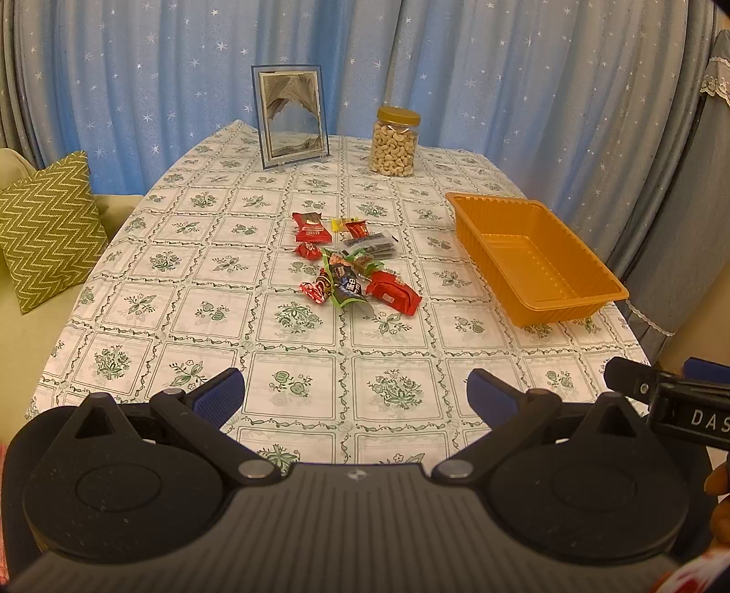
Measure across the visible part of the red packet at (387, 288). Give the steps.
True size ≈ 6.4 cm
Edges: (371, 279), (418, 305)
Size in pixels = √((418 − 371)² + (305 − 279)²) = 54 px
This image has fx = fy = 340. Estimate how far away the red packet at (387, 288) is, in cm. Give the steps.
Distance = focal length × true size ÷ size in pixels = 340 × 6.4 ÷ 54 = 40.3 cm
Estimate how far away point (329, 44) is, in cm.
78.9
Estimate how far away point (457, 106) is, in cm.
88.6
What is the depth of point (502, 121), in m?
0.951
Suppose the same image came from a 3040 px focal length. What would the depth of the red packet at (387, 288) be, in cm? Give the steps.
Distance = focal length × true size ÷ size in pixels = 3040 × 6.4 ÷ 54 = 360.3 cm
